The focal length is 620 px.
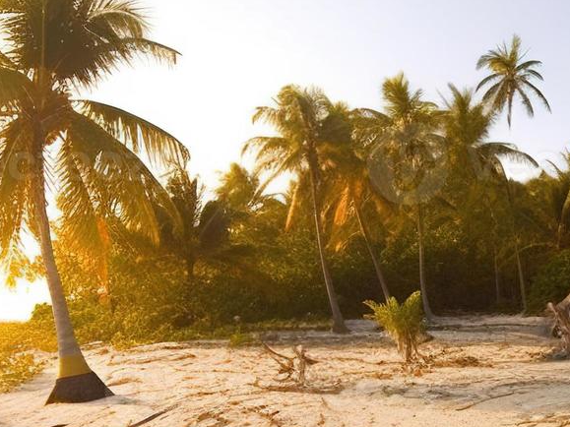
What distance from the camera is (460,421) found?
5.38m

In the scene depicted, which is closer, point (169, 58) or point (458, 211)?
point (169, 58)

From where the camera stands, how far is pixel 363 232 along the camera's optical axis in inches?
873

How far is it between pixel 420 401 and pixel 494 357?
4249mm

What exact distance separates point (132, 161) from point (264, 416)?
454 centimetres

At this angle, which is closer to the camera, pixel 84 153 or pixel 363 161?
pixel 84 153

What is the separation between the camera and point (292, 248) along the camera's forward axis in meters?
24.7

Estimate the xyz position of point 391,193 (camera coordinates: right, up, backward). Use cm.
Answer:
(388, 74, -2140)

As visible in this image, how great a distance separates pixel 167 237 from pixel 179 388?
12.0 metres

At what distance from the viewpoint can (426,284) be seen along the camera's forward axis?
2553 centimetres

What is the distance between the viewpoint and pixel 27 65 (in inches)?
369

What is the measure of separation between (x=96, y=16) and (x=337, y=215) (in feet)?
42.3

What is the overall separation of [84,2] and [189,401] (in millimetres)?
6027

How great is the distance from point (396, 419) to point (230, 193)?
21.3 meters

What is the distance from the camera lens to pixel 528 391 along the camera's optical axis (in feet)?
21.5

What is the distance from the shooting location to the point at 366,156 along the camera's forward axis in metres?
20.9

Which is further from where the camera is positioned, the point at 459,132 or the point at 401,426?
the point at 459,132

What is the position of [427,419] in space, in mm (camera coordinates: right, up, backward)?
(1336, -1865, -5568)

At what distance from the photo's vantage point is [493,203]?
23.6 m

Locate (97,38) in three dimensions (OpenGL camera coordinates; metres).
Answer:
(-2.75, 2.67, -9.67)

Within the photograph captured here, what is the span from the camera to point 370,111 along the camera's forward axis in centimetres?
2124

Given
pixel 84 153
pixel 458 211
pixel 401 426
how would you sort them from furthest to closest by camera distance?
pixel 458 211
pixel 84 153
pixel 401 426

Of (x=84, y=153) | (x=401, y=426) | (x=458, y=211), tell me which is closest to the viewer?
(x=401, y=426)
